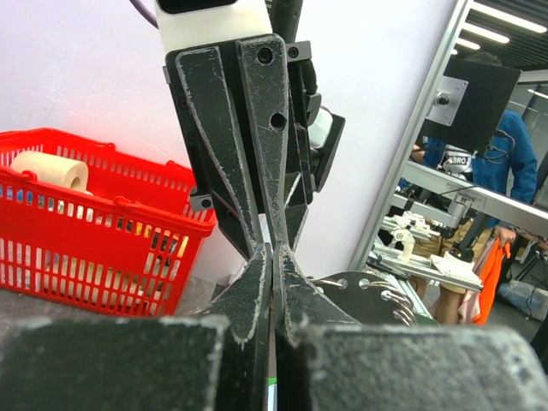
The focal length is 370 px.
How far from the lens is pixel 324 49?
0.802m

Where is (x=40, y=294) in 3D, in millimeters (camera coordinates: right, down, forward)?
(-419, 159, 662)

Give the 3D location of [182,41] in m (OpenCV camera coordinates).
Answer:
(-0.046, -0.083, 0.187)

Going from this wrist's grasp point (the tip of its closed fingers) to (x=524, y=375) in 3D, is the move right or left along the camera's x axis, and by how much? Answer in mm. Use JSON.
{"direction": "right", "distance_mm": 21}

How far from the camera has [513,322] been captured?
3.349 metres

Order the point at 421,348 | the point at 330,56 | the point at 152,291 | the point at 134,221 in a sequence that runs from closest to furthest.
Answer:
the point at 421,348 < the point at 134,221 < the point at 152,291 < the point at 330,56

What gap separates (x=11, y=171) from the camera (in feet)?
1.841

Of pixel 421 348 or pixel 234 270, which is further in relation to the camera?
pixel 234 270

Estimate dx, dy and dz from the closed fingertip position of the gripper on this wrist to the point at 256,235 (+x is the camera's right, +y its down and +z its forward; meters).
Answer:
(-0.008, -0.005, 0.016)

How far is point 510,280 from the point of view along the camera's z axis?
3903 millimetres

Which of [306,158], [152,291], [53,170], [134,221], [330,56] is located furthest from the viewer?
[330,56]

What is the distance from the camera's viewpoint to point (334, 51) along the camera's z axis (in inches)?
31.60

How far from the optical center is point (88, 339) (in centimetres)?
3.3

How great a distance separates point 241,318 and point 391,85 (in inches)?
33.08

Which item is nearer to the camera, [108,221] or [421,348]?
[421,348]

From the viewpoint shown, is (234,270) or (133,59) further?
(234,270)

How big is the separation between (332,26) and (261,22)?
26.69 inches

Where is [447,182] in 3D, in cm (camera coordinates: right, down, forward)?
(45.3, -5.9, 95.8)

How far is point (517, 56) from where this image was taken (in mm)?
4730

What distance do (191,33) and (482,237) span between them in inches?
59.54

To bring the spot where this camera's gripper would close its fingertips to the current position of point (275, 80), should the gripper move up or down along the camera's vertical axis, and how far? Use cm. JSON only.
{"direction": "up", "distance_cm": 8.0}

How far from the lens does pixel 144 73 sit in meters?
0.832

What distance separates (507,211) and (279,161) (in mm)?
936

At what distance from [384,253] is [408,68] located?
78.2 cm

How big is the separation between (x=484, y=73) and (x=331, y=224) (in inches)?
20.61

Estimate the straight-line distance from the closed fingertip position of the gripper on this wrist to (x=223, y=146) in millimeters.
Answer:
61

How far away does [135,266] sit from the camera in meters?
0.634
